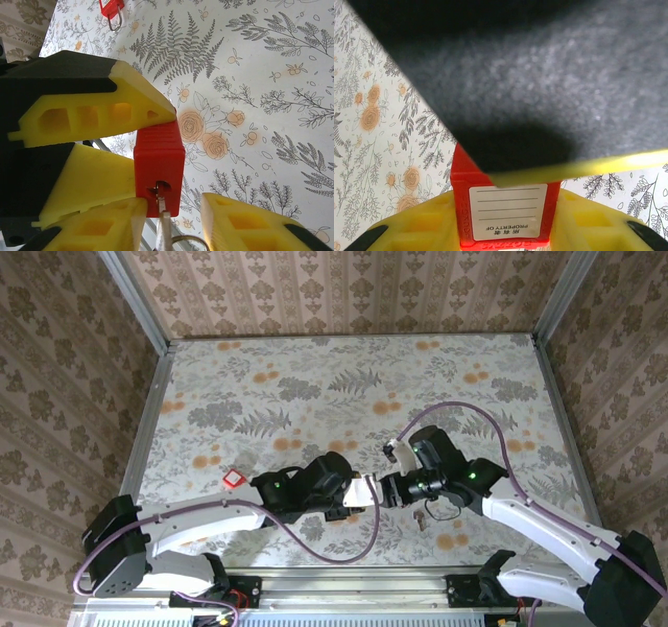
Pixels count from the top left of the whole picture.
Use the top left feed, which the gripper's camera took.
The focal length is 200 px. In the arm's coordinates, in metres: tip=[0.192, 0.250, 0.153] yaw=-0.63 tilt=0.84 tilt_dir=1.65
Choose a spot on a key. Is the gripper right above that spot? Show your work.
Key: at (163, 206)
Going straight down, the gripper lands at: (170, 203)
Error right in the picture ≈ 0.001 m
Error up in the picture ≈ 0.000 m
Picture right, in the arm's axes = (cos(yaw), sin(yaw)) = (cos(-0.63), sin(-0.63)) = (0.808, -0.589)
Picture up, in the arm's axes = (-sin(yaw), cos(yaw)) = (0.589, 0.808)
Move = error right · picture right + error up · picture up = 0.001 · (0.808, -0.589) + 0.000 · (0.589, 0.808) = (0.001, -0.001) m
Goal = tip + move = (0.192, 0.250) + (0.001, -0.001) = (0.193, 0.249) m
Distance to move = √(0.001² + (-0.001)²) = 0.001 m
Lined up (within 0.02 m)? 0.001 < 0.02, so yes
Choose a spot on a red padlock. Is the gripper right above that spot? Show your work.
Red padlock: at (159, 157)
Going straight down, the gripper lands at: (170, 203)
Error right in the picture ≈ 0.007 m, ignoring height (the point only appears left of the landing spot because of the viewpoint)
Error up in the picture ≈ 0.020 m
Picture right, in the arm's axes = (cos(yaw), sin(yaw)) = (cos(-0.63), sin(-0.63)) = (0.808, -0.589)
Picture up, in the arm's axes = (-sin(yaw), cos(yaw)) = (0.589, 0.808)
Move = error right · picture right + error up · picture up = 0.007 · (0.808, -0.589) + 0.020 · (0.589, 0.808) = (0.017, 0.012) m
Goal = tip + move = (0.192, 0.250) + (0.017, 0.012) = (0.209, 0.262) m
Distance to move = √(0.017² + 0.012²) = 0.021 m
Lined up (within 0.02 m)? 0.021 ≥ 0.02, so no
